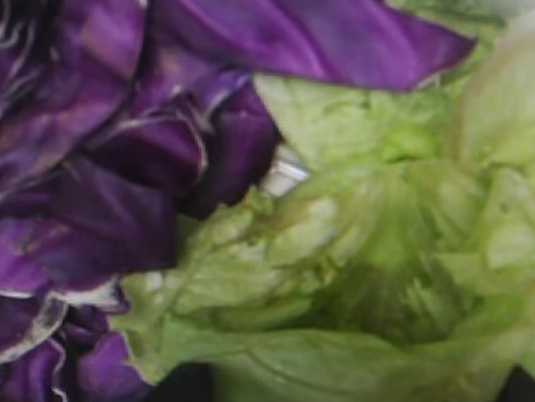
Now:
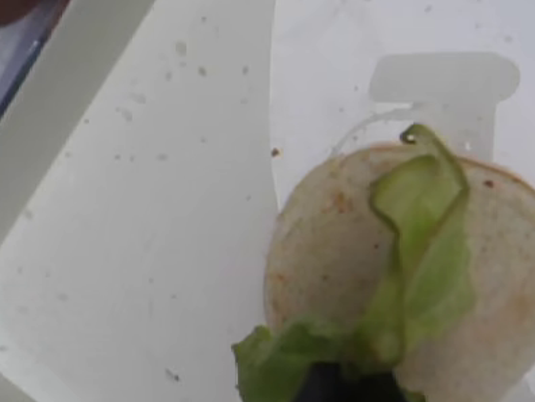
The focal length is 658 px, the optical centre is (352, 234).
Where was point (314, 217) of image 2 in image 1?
out of view
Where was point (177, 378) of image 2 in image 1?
out of view
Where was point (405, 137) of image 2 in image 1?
out of view
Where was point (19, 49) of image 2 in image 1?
out of view
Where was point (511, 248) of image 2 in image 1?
out of view
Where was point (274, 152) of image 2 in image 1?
out of view
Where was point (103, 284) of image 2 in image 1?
out of view
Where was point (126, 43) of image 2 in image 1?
out of view
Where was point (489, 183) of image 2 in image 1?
out of view
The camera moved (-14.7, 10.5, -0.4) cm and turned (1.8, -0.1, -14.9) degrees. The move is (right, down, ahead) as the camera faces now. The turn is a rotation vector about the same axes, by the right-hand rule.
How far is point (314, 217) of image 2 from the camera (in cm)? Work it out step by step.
Same point in image 1: out of view, so can't triangulate
Depth by eye ≈ 18.9 cm
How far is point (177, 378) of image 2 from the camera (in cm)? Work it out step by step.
Same point in image 1: out of view, so can't triangulate
Depth by eye ≈ 21.6 cm
